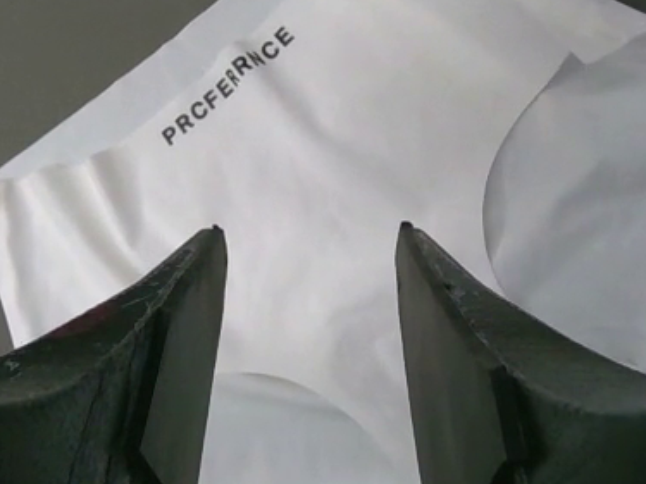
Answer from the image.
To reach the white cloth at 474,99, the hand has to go right.
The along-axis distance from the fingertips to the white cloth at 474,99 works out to 11.1 cm.
